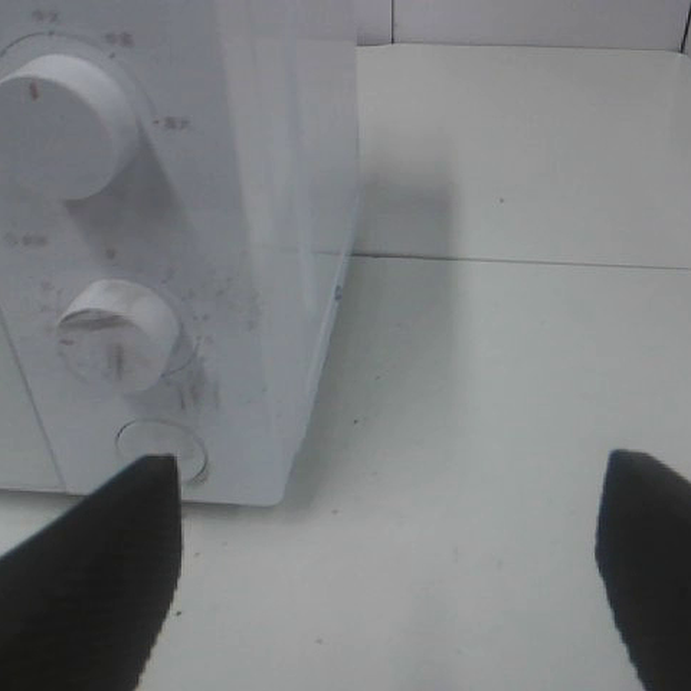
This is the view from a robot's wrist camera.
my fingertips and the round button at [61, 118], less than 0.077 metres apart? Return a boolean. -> false
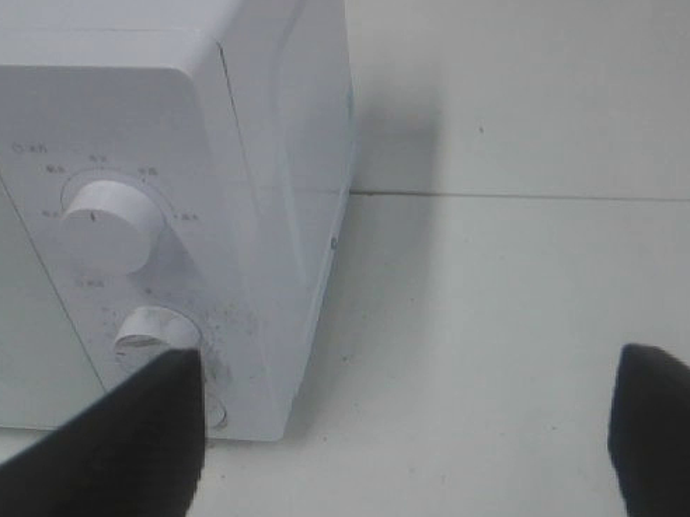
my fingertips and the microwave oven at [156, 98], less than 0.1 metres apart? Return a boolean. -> false
